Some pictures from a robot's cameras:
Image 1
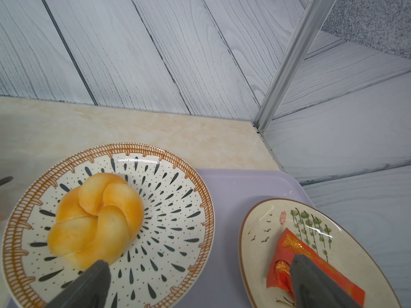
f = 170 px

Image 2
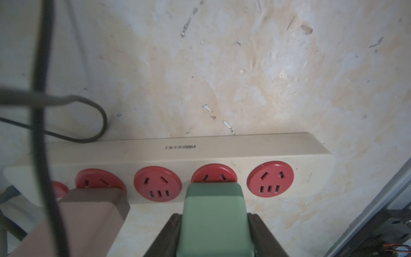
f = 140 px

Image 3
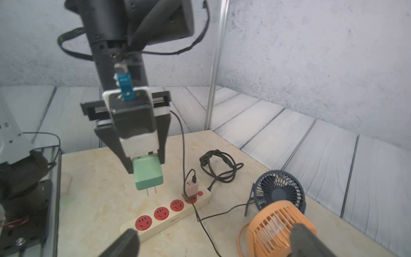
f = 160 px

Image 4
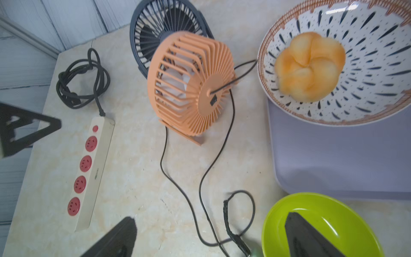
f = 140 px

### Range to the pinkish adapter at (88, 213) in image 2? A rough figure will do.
9 cm.

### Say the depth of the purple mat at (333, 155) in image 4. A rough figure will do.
21 cm.

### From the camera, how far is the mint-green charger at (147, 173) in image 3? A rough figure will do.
22 cm.

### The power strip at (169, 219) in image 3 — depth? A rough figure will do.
36 cm.

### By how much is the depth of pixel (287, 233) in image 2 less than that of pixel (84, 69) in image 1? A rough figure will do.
13 cm.

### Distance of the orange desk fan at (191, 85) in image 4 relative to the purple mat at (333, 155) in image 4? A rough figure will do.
22 cm.

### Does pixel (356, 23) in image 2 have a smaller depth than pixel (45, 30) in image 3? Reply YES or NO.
YES.

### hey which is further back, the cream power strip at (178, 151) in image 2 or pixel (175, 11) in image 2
The cream power strip at (178, 151) in image 2.

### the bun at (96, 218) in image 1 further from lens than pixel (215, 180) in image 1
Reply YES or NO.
NO.

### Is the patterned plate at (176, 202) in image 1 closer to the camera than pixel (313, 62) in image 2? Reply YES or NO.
NO.

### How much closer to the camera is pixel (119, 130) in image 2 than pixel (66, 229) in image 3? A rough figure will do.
21 cm.

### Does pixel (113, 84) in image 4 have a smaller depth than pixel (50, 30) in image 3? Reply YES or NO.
YES.

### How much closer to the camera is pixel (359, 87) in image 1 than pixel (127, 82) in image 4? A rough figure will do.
9 cm.

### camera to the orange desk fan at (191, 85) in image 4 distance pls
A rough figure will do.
16 cm.

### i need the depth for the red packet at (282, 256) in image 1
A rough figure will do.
20 cm.

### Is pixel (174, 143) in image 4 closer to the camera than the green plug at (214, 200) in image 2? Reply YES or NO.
NO.

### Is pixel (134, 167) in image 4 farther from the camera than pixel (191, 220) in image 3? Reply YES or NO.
NO.

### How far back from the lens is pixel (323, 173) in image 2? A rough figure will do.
11 cm.

